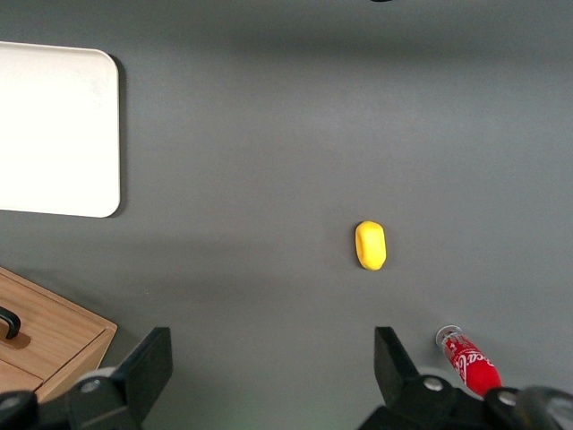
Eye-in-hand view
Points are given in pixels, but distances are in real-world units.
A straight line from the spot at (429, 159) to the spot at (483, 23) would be 21.9 centimeters long.
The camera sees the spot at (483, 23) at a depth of 53.0 centimeters.
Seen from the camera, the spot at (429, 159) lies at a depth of 56.8 centimeters.
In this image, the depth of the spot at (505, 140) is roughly 56.2 centimeters.
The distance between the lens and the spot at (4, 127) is 56.1 centimeters.
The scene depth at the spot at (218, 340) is 63.0 centimeters.
